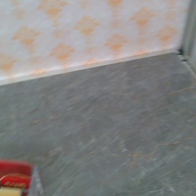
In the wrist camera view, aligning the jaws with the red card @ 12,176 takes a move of 14.2 cm to the left and 18.9 cm down.
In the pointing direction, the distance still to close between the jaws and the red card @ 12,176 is 16.6 cm.
